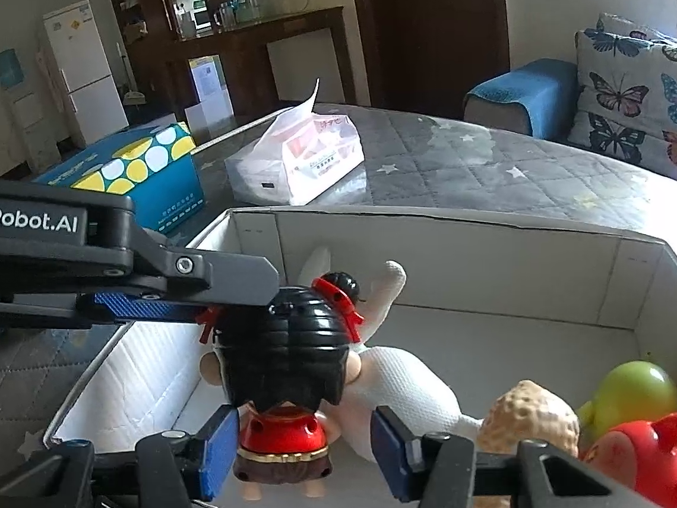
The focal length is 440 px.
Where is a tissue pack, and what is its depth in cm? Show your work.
Position in the image: (298, 155)
Endpoints: (267, 128), (323, 193)
Apparent size = √((323 - 267)² + (193 - 128)²) = 86 px
Actual size ≈ 8.3 cm
Depth = focal length · actual size / apparent size = 440 · 8.3 / 86 = 42.5 cm
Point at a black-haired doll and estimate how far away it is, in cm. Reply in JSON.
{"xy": [283, 366], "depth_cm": 14.8}
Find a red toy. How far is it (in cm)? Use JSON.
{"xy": [654, 458], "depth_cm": 10.7}
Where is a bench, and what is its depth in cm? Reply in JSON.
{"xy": [482, 164], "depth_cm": 42.6}
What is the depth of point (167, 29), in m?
3.487
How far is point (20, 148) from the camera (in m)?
3.527
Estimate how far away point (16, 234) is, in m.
0.084
